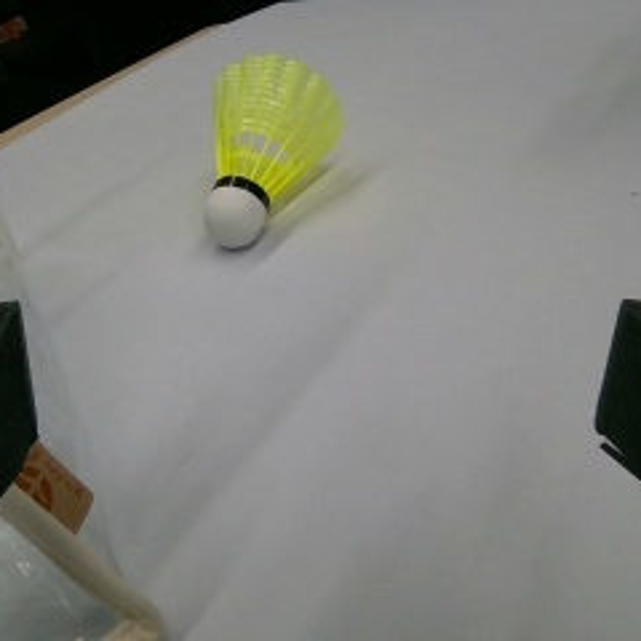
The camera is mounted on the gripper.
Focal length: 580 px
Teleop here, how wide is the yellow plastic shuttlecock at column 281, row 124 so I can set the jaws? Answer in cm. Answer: 5.0
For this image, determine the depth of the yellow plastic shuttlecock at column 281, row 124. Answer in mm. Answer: 253
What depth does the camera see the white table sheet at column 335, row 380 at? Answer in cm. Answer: 18.6
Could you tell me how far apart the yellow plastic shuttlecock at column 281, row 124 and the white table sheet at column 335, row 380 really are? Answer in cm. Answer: 12.5
